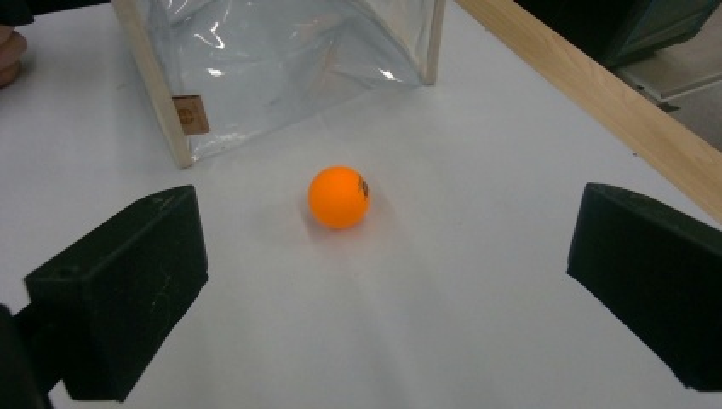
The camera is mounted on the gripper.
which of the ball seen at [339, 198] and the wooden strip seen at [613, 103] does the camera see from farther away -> wooden strip
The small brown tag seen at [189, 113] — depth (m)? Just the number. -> 0.249
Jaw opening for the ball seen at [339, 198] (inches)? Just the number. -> 1.5
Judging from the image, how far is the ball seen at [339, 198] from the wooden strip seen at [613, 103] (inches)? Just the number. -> 12.2
